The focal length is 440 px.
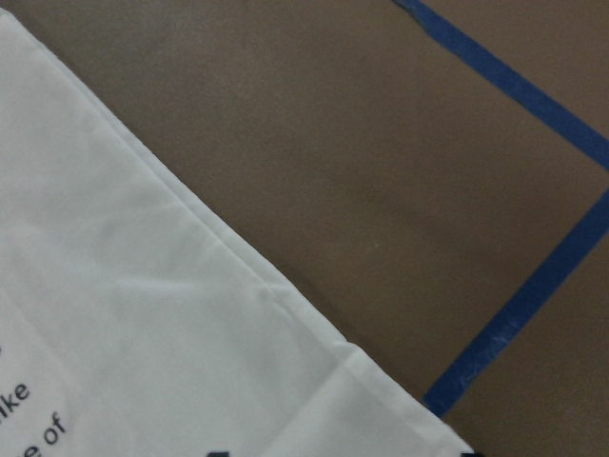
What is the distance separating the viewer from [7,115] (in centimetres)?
20.8

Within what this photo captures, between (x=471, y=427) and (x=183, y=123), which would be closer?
(x=471, y=427)

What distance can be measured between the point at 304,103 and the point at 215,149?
4.4 cm

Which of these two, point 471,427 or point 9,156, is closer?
point 471,427

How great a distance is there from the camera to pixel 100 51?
207 millimetres

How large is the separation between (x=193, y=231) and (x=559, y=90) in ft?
0.528

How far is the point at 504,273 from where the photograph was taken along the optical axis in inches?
6.66

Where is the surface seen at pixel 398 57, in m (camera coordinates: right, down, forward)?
(0.040, -0.073, 0.189)

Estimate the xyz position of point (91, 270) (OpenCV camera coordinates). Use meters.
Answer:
(-0.092, 0.019, 0.190)

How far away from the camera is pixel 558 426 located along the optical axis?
0.159 m

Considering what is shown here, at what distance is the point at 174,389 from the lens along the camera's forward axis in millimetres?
176

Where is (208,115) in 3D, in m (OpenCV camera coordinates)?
(-0.043, -0.049, 0.195)

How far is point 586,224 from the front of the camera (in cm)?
16.9

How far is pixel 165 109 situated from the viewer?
198 mm

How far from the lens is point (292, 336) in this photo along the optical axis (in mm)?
174

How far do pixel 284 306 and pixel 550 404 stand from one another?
104 mm

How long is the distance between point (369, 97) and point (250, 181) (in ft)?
0.203

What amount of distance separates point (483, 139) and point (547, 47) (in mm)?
48

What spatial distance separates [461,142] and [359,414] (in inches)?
4.52

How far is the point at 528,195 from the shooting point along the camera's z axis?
0.567 feet

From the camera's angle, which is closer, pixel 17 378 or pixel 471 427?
pixel 471 427
